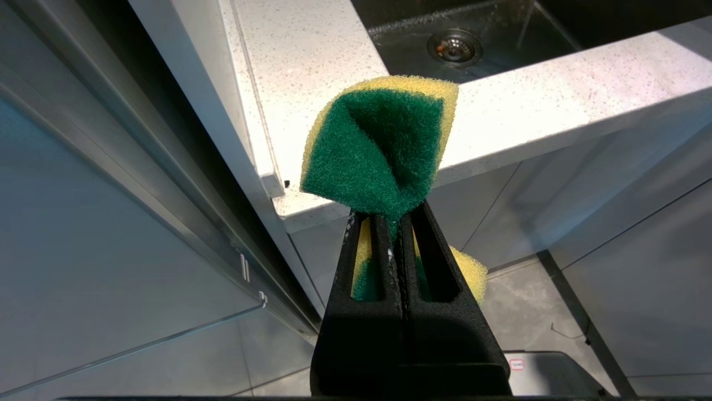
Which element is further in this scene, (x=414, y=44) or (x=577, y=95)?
(x=414, y=44)

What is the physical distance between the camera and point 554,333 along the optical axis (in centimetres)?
111.0

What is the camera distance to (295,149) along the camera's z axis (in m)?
0.373

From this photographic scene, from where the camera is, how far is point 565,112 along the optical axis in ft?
1.281

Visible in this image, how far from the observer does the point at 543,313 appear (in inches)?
44.83

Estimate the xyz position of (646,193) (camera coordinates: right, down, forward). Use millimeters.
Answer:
(590, -24, 726)

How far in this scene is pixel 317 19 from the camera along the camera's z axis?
18.07 inches

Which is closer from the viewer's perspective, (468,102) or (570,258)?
(468,102)

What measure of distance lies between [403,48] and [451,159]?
1.665 ft

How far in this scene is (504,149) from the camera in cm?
37.1

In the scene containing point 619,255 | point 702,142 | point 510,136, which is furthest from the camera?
point 619,255

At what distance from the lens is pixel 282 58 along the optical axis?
1.411 feet

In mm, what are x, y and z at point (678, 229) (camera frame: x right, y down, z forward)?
(628, 47, 694)

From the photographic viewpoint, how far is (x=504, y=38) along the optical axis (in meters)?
0.791

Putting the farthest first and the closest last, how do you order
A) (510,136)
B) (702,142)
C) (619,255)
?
(619,255) > (702,142) > (510,136)

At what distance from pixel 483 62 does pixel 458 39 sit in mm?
84

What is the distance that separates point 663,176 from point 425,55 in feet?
1.701

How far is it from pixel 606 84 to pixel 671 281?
588mm

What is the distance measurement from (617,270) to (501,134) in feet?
2.425

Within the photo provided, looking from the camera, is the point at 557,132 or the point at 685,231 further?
the point at 685,231

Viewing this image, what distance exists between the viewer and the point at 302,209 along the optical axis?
0.351m

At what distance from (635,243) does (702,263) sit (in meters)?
0.128

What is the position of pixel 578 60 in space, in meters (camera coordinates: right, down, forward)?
(0.266, -0.172, 0.427)
